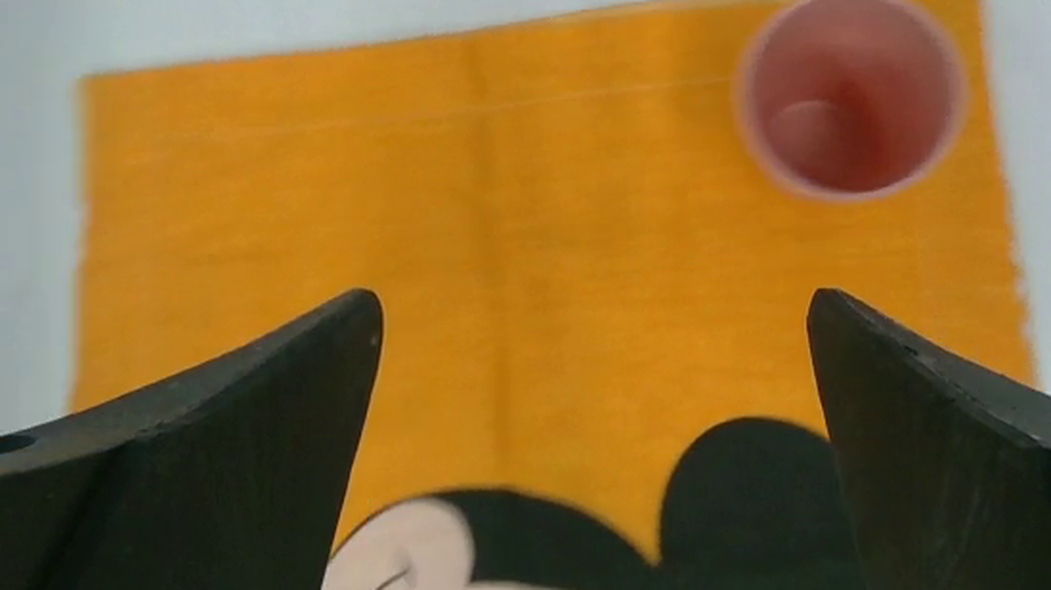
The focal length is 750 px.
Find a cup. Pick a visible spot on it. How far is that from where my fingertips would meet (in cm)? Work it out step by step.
Where the fingertips would meet: pixel (592, 301), depth ~ 14.9 cm
Cup: pixel (851, 98), depth ~ 40.8 cm
Forward = object depth - fingertip depth = 40.8 - 14.9 = 25.9 cm
Right of the fingertips ~ 13.5 cm
Down from the fingertips ~ -7.5 cm
Total distance = sqrt(forward**2 + right**2 + down**2) = sqrt(25.9**2 + 13.5**2 + (-7.5)**2) = 30.2 cm
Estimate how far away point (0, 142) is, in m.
0.502
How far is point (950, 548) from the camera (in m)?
0.090
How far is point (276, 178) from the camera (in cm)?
46.7
